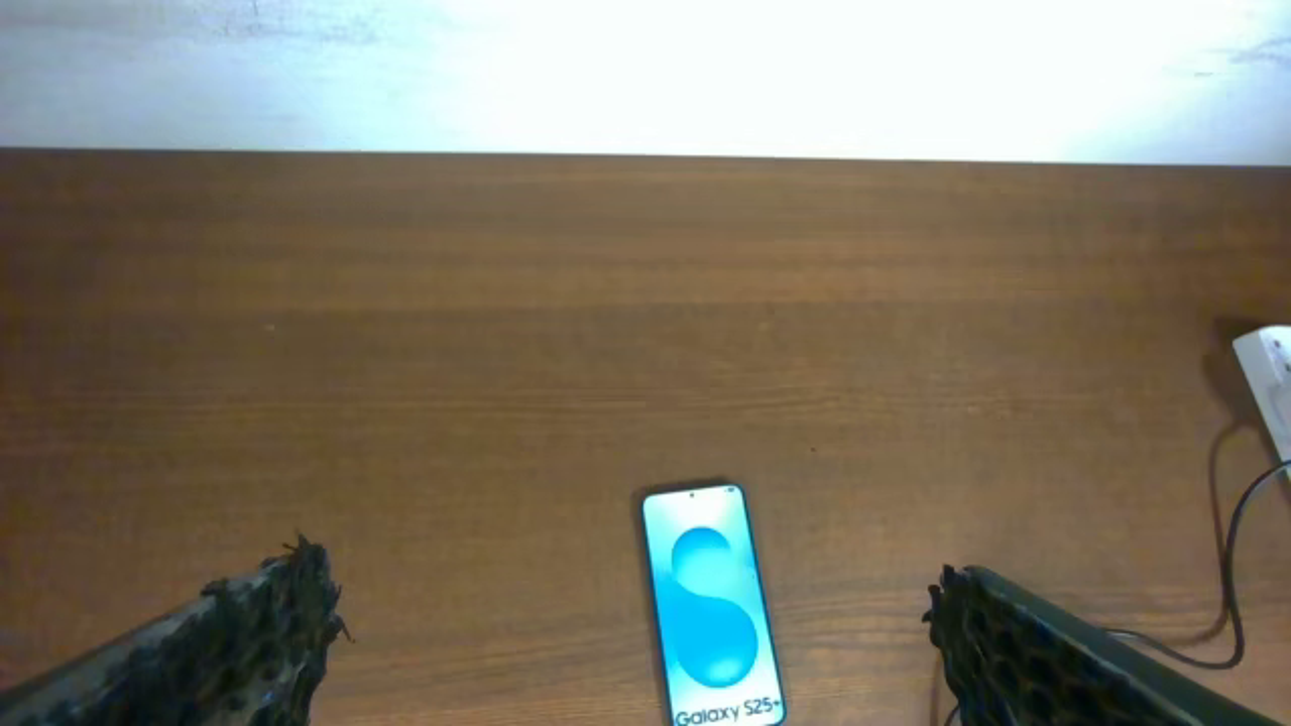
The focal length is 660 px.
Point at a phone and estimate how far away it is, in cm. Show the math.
Pixel: (711, 603)
Edge pixels: (656, 618), (763, 601)
Size in pixels = √((763 - 656)² + (618 - 601)²) = 108 px
Physical size ≈ 7.5 cm
Distance from the camera = focal length · physical size / size in pixels = 660 · 7.5 / 108 = 45.8 cm
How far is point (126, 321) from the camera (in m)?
0.48
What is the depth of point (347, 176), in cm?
54.7
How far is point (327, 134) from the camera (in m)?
0.54
